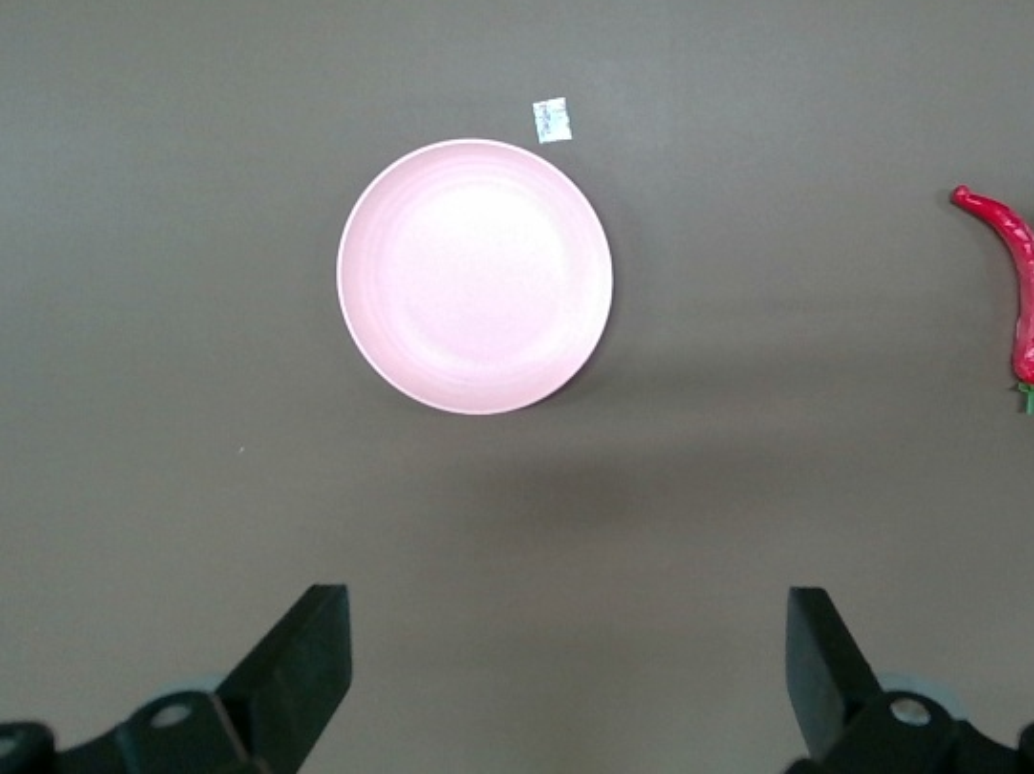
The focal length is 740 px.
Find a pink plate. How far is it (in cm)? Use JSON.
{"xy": [473, 272], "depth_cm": 54.5}
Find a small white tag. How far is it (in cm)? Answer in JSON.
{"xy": [549, 113], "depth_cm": 53.8}
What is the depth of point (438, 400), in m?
0.546
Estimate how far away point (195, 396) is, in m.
0.568
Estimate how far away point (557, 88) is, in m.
0.535
